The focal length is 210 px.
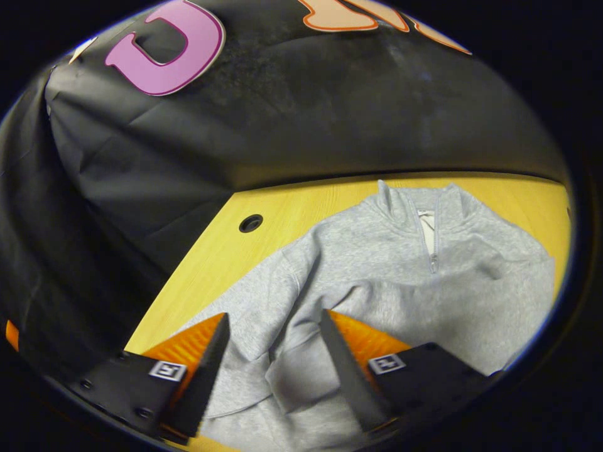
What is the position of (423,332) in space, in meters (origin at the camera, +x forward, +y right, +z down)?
(0.149, 0.129, 0.117)

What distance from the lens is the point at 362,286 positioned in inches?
8.46

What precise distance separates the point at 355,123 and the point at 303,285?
31.8cm

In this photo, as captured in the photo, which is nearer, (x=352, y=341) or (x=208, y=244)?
(x=352, y=341)

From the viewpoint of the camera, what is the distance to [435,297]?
0.579 ft

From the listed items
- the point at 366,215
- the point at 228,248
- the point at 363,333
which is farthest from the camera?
the point at 228,248

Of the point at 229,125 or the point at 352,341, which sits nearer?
the point at 352,341

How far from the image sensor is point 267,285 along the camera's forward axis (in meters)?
0.246

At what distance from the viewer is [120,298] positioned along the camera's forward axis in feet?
1.319

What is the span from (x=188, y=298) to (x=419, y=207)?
1.360 feet

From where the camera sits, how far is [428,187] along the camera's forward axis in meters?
0.332

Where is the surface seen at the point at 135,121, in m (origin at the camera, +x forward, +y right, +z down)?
(0.284, -0.363, -0.284)

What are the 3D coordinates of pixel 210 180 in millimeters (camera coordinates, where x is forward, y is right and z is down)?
(465, -227, -134)

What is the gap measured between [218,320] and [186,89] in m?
0.433

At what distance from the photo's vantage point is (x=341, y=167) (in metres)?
0.399

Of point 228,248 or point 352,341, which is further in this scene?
point 228,248

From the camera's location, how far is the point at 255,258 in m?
0.313

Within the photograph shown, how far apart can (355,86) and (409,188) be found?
21.9 centimetres

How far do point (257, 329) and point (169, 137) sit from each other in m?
0.461

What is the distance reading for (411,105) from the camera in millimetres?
253

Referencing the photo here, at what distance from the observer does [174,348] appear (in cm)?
7.4

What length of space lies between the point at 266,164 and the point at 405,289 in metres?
0.379

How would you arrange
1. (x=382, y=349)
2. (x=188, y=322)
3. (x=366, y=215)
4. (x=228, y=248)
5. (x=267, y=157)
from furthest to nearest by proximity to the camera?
1. (x=267, y=157)
2. (x=228, y=248)
3. (x=366, y=215)
4. (x=188, y=322)
5. (x=382, y=349)
